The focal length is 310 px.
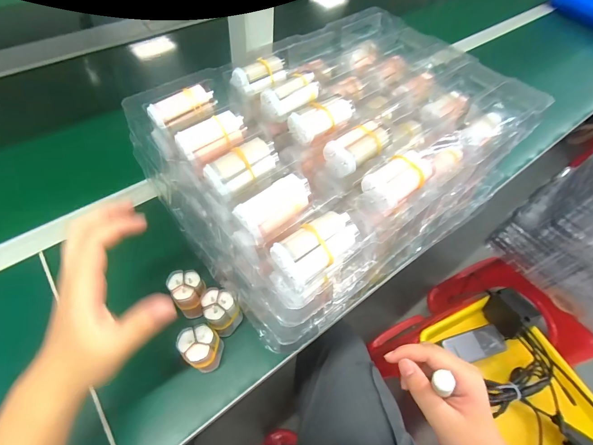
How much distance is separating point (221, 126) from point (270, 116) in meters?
0.06

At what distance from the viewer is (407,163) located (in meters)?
0.28

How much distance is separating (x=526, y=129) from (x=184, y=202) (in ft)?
1.33

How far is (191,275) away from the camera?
0.34 metres

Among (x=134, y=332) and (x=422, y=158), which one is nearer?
(x=134, y=332)

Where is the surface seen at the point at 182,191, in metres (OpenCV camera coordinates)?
(-0.118, -0.032, 0.319)

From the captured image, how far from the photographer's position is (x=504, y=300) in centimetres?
64.1

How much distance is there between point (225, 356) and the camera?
34.8 centimetres

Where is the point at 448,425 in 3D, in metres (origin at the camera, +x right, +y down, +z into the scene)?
(0.133, 0.178, 0.276)

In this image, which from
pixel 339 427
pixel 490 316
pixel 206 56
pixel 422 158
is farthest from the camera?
pixel 206 56

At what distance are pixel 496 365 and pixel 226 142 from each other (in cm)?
74.2

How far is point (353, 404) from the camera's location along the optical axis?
1.763ft

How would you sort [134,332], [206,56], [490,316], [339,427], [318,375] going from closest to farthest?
1. [134,332]
2. [339,427]
3. [318,375]
4. [490,316]
5. [206,56]

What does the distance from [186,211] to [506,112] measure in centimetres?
40.4

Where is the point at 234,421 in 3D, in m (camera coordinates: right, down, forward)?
(-0.188, 0.597, 0.934)

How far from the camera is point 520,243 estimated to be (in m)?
0.72

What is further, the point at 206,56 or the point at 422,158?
the point at 206,56

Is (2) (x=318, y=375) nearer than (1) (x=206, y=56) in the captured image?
Yes

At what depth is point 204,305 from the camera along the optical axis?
1.050 feet

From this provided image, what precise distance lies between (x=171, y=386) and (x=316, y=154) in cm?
29.2

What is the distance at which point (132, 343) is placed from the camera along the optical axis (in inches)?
8.85

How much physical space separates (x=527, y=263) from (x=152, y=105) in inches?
32.66

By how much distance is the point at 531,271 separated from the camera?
2.410 ft
